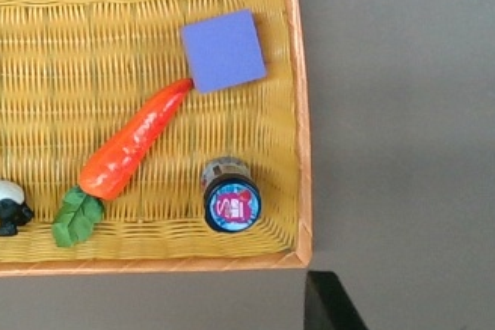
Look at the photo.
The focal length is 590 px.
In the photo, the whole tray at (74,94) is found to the left of the gripper.
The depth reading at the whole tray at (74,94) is 56.9 cm.
